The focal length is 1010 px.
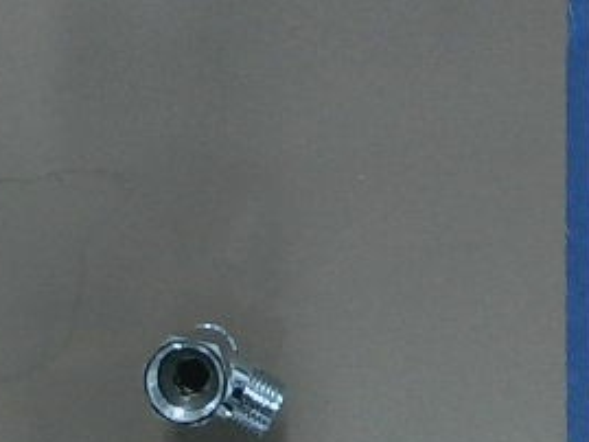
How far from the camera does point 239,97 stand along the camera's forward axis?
35.0 centimetres

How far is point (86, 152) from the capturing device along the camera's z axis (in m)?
0.351

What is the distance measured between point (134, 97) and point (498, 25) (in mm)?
128

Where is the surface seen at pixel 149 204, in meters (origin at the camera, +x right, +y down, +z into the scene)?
(-0.051, -0.006, 0.352)

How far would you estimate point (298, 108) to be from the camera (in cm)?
34.9

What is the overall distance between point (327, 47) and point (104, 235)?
102 mm

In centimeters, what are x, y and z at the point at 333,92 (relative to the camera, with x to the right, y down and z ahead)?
(1.4, -4.4, 34.9)

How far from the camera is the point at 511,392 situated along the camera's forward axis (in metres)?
0.351

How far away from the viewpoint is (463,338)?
35.1cm

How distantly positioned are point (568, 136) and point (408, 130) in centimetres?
5.4

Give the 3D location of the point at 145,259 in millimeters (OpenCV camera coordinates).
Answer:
(-52, 13, 353)

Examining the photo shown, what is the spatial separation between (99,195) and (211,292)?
0.052 meters

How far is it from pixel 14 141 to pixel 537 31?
186mm

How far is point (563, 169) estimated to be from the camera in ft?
1.141

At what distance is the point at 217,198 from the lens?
0.351 metres

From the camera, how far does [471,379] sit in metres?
0.351

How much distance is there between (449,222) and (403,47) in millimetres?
62

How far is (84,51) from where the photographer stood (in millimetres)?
350
